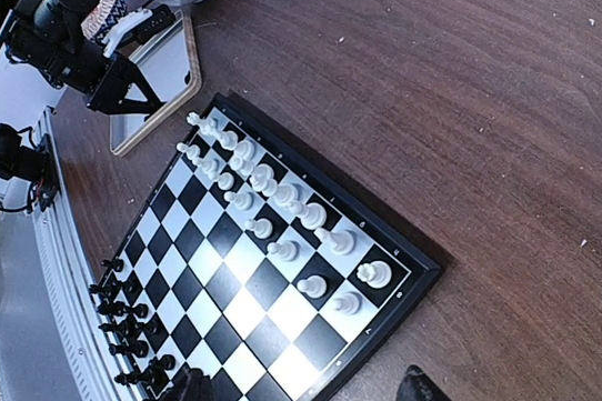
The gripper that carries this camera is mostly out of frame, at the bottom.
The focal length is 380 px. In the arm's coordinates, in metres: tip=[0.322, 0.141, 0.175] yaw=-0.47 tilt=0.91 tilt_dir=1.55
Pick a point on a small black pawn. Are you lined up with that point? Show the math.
Small black pawn: at (114, 264)
Where the gripper would land if it went straight down: (424, 345)
Gap right in the picture ≈ -0.325 m
Gap up in the picture ≈ 0.078 m
Picture right, in the arm's axes = (cos(yaw), sin(yaw)) = (cos(-0.47), sin(-0.47)) = (0.892, -0.453)
Picture up, in the arm's axes = (-sin(yaw), cos(yaw)) = (0.453, 0.892)
Move = gap right * picture right + gap up * picture up = -0.325 * (0.892, -0.453) + 0.078 * (0.453, 0.892) = (-0.255, 0.217) m
Goal = tip + move = (0.322, 0.141) + (-0.255, 0.217) = (0.067, 0.358) m
Distance to move = sqrt((-0.255)^2 + 0.217^2) = 0.335 m
Lined up (within 0.02 m)? 0.335 >= 0.02, so no
